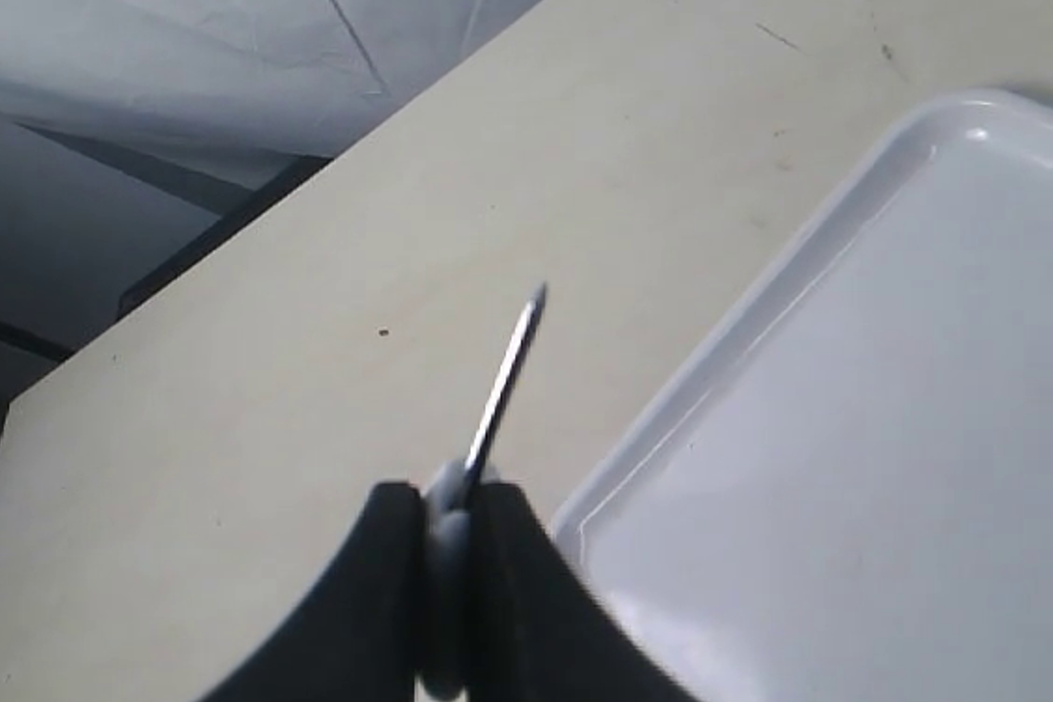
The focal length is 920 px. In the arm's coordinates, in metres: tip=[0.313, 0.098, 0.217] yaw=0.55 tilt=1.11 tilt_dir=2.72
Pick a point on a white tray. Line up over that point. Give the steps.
White tray: at (814, 531)
Where the gripper would land: (1051, 679)
Gap right in the picture ≈ -0.063 m
Gap up in the picture ≈ 0.053 m
Picture right, in the arm's axes = (cos(yaw), sin(yaw)) = (cos(0.55), sin(0.55)) = (0.853, 0.523)
Picture up, in the arm's axes = (-sin(yaw), cos(yaw)) = (-0.523, 0.853)
Move = gap right × picture right + gap up × picture up = -0.063 × (0.853, 0.523) + 0.053 × (-0.523, 0.853) = (-0.081, 0.012) m
New position = tip + move = (0.313, 0.098) + (-0.081, 0.012) = (0.232, 0.110) m
Distance to move = √((-0.081)² + 0.012²) = 0.082 m
Lined up to begin with (within 0.02 m)? 0.082 ≥ 0.02, so no
